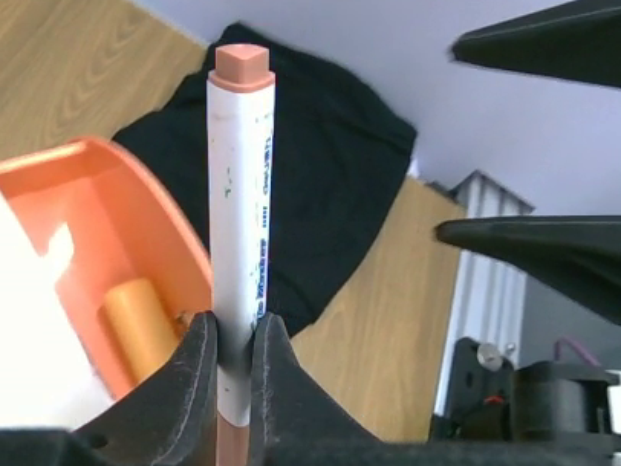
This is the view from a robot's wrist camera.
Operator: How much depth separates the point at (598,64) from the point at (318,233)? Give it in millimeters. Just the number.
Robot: 335
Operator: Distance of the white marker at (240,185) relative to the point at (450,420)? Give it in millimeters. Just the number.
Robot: 492
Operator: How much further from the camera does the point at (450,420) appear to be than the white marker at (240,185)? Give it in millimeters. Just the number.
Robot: 434
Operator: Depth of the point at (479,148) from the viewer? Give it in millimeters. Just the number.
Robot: 699
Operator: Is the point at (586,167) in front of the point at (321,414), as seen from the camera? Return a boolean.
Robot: false
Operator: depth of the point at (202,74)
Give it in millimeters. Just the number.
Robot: 551
